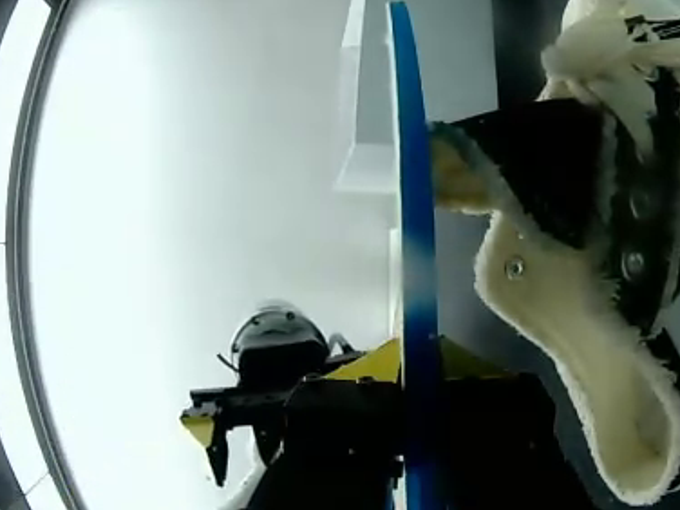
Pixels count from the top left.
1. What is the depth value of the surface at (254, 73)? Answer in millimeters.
1457 mm
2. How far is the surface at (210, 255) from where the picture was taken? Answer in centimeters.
149.7 cm
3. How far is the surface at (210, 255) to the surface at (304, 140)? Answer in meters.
0.602 m
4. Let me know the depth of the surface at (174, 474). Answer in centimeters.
153.5 cm
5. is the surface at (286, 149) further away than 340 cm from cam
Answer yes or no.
No
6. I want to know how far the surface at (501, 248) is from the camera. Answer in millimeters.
147 mm
